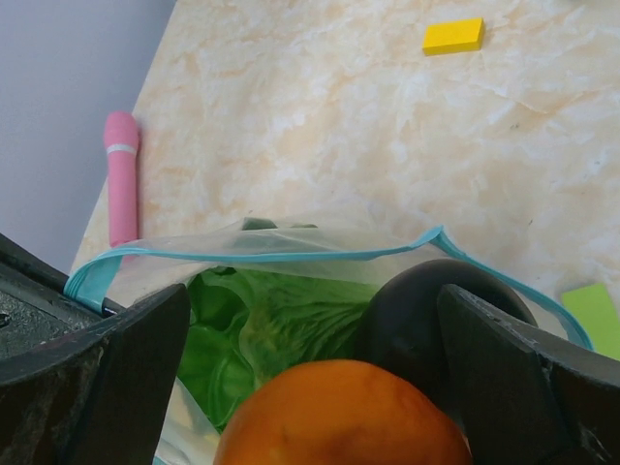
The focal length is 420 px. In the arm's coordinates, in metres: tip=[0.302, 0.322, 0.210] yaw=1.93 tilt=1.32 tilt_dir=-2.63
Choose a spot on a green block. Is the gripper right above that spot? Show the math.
Green block: at (587, 300)
Spot straight below the gripper: (453, 356)
Gap right in the image ≈ 0.091 m
Gap up in the image ≈ 0.026 m
Image right, in the arm's axes = (cos(yaw), sin(yaw)) = (cos(1.93), sin(1.93)) = (-0.352, 0.936)
Image up, in the arm's axes = (-sin(yaw), cos(yaw)) = (-0.936, -0.352)
Move = gap right × image right + gap up × image up = 0.091 × (-0.352, 0.936) + 0.026 × (-0.936, -0.352) = (-0.056, 0.076) m
Target = tip + move = (0.302, 0.322) + (-0.056, 0.076) = (0.246, 0.398) m
Length of the move = √((-0.056)² + 0.076²) = 0.094 m
Lined up (within 0.02 m)? 0.094 ≥ 0.02, so no
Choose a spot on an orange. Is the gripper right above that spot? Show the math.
Orange: at (336, 414)
Spot straight below the gripper: (453, 356)
Gap right in the image ≈ 0.019 m (measured parallel to the ground, though from here the point appears left of the landing spot)
Gap up in the image ≈ -0.040 m
Image right, in the arm's axes = (cos(yaw), sin(yaw)) = (cos(1.93), sin(1.93)) = (-0.352, 0.936)
Image up, in the arm's axes = (-sin(yaw), cos(yaw)) = (-0.936, -0.352)
Move = gap right × image right + gap up × image up = 0.019 × (-0.352, 0.936) + (-0.040) × (-0.936, -0.352) = (0.031, 0.032) m
Target = tip + move = (0.302, 0.322) + (0.031, 0.032) = (0.333, 0.354) m
Length of the move = √(0.031² + 0.032²) = 0.045 m
Lined up (within 0.02 m)? 0.045 ≥ 0.02, so no
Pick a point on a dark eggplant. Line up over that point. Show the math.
Dark eggplant: at (399, 339)
Spot straight below the gripper: (453, 356)
Gap right in the image ≈ 0.024 m (measured parallel to the ground, though from here the point appears left of the landing spot)
Gap up in the image ≈ -0.015 m (measured parallel to the ground, though from here the point appears above the landing spot)
Image right, in the arm's axes = (cos(yaw), sin(yaw)) = (cos(1.93), sin(1.93)) = (-0.352, 0.936)
Image up, in the arm's axes = (-sin(yaw), cos(yaw)) = (-0.936, -0.352)
Move = gap right × image right + gap up × image up = 0.024 × (-0.352, 0.936) + (-0.015) × (-0.936, -0.352) = (0.006, 0.028) m
Target = tip + move = (0.302, 0.322) + (0.006, 0.028) = (0.308, 0.350) m
Length of the move = √(0.006² + 0.028²) = 0.029 m
Lined up to begin with (within 0.02 m)? 0.029 ≥ 0.02, so no
